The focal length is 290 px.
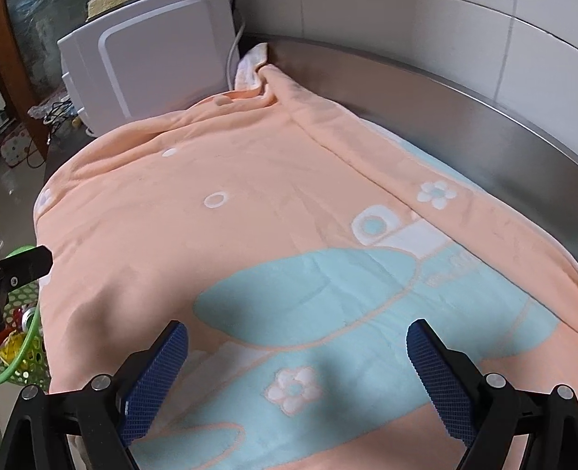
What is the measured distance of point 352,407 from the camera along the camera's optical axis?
17.3 centimetres

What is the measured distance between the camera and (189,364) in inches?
7.99

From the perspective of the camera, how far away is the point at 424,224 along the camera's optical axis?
0.273 m

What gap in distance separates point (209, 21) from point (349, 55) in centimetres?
24.8

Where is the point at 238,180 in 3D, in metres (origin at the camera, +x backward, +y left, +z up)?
(-0.338, 0.061, 0.065)

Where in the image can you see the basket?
(24,355)

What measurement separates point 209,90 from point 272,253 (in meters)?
0.365

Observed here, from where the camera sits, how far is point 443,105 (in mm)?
265

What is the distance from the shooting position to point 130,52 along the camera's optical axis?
323 millimetres

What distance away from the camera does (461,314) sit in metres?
0.207

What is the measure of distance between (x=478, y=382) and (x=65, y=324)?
34.2 centimetres

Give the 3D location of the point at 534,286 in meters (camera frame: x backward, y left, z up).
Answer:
(-0.201, -0.242, -0.049)

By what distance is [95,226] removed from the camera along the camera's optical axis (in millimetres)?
313

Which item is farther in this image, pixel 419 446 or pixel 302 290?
pixel 302 290

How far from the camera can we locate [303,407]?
17.7 centimetres

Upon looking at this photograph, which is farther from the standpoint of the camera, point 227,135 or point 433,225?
point 227,135

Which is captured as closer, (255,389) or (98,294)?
(255,389)

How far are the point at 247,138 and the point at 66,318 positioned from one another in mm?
335
